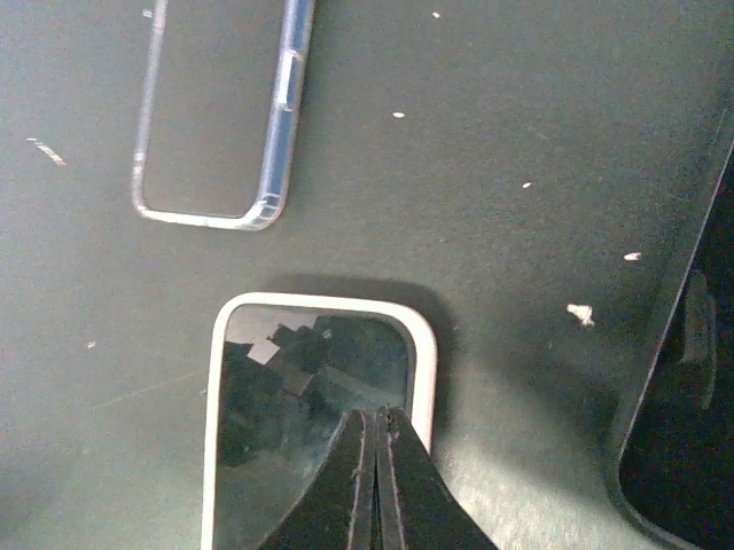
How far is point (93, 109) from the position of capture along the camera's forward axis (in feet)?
0.736

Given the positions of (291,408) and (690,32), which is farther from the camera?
(291,408)

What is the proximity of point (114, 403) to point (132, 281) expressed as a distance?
0.184 ft

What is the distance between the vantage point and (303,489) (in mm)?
134

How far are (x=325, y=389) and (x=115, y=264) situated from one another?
0.438ft

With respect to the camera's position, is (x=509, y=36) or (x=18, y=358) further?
(x=18, y=358)

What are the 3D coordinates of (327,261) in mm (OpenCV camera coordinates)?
(-12, -5, 150)

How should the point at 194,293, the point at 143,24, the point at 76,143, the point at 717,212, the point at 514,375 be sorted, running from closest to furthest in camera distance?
the point at 717,212 → the point at 514,375 → the point at 194,293 → the point at 143,24 → the point at 76,143

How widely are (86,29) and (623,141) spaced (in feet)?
0.858

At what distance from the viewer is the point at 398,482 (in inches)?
2.49

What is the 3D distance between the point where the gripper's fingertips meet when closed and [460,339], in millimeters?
43

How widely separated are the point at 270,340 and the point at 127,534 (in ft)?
0.407

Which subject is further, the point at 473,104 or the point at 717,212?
the point at 473,104

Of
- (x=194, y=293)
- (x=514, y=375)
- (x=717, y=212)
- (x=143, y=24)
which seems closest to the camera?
(x=717, y=212)

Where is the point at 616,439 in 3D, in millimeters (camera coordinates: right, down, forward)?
(58, 37, 101)

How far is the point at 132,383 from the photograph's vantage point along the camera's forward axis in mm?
195

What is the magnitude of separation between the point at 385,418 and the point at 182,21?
0.179 meters

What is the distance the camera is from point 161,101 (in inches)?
7.24

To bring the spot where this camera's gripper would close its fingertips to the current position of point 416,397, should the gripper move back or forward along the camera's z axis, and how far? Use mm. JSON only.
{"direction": "forward", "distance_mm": 23}

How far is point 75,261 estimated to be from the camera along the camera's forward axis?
22.3 cm

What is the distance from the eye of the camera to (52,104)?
9.64 inches

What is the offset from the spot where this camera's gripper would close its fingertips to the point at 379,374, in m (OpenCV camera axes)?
(0.002, -0.006, 0.029)

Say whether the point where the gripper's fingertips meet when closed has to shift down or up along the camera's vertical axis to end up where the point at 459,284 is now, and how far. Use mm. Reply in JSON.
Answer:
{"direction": "up", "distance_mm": 31}

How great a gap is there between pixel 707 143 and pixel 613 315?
4.4 cm

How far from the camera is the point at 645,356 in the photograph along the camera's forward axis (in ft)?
0.332

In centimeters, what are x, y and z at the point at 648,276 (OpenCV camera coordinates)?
(6.8, 0.0, 10.6)

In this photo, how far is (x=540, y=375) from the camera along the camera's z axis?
11.6 centimetres
